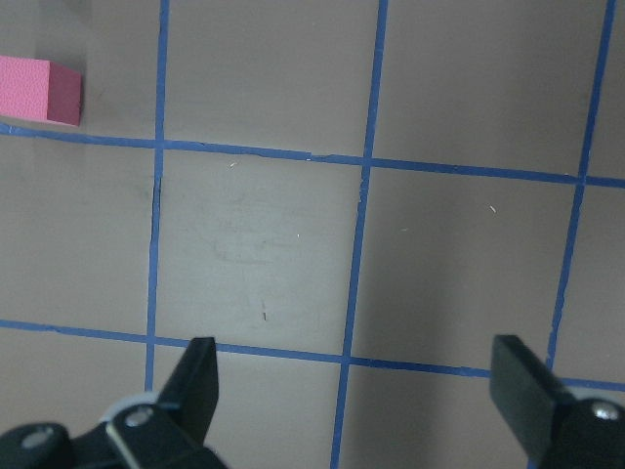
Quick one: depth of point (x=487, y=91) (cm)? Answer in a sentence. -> The z-distance from the camera to point (x=487, y=91) is 50.0 cm.
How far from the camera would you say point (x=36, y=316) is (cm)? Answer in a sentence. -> In camera coordinates, point (x=36, y=316) has a depth of 56.2 cm.
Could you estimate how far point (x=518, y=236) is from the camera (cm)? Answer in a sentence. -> The picture puts point (x=518, y=236) at a depth of 52.1 cm.
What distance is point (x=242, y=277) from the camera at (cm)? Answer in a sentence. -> From the lens, point (x=242, y=277) is about 54.4 cm away.
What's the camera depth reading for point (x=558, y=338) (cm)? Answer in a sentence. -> Looking through the camera, point (x=558, y=338) is about 53.6 cm away.
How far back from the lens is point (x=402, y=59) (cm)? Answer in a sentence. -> The z-distance from the camera to point (x=402, y=59) is 50.0 cm.
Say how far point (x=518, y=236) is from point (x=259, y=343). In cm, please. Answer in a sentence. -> As the crow flies, point (x=518, y=236) to point (x=259, y=343) is 32.8 cm.
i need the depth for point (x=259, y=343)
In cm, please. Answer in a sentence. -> Point (x=259, y=343) sits 55.4 cm from the camera.
